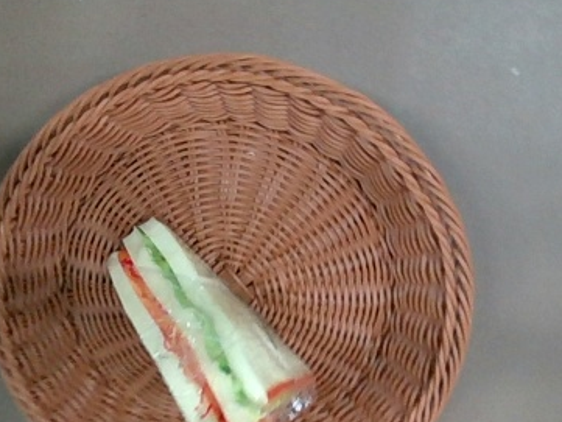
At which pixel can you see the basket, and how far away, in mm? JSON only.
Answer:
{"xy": [385, 192], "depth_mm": 363}

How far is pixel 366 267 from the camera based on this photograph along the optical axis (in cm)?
38.9

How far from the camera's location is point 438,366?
353mm

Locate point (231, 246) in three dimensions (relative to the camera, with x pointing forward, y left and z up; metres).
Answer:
(0.384, 0.032, -0.023)

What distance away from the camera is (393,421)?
371 mm

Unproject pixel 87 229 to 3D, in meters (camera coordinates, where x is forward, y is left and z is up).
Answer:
(0.387, 0.126, -0.012)

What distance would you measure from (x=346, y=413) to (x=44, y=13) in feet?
1.059

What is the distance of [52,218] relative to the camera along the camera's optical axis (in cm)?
37.3

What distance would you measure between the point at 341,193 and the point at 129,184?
0.134 meters

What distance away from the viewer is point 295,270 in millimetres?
386

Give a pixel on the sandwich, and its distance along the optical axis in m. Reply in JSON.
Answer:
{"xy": [207, 348], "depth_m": 0.313}

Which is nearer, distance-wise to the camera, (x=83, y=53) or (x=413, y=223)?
(x=413, y=223)

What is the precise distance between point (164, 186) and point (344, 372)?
17.2 centimetres

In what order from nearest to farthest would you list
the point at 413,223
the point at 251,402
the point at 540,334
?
1. the point at 251,402
2. the point at 413,223
3. the point at 540,334

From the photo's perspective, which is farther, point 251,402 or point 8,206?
point 8,206

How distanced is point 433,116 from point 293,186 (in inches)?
3.78

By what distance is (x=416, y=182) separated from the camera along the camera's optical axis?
334 millimetres

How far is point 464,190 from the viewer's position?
394 millimetres

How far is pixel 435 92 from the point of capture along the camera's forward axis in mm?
382
